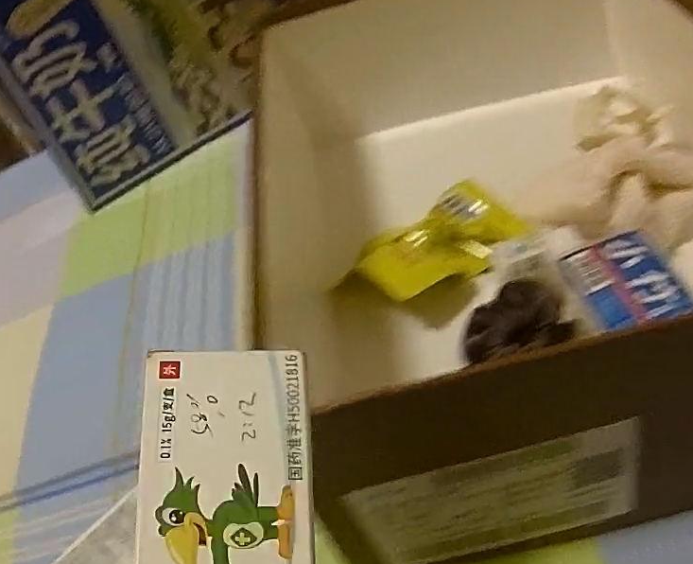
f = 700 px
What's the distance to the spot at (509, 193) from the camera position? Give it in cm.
About 43.8cm.
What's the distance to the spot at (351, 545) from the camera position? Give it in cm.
About 25.5cm.
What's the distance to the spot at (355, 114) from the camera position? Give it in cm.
About 51.4cm.
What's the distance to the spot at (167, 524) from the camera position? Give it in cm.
About 12.7cm.
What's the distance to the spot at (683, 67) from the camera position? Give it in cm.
About 37.8cm.
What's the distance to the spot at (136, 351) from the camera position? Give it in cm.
About 43.2cm.
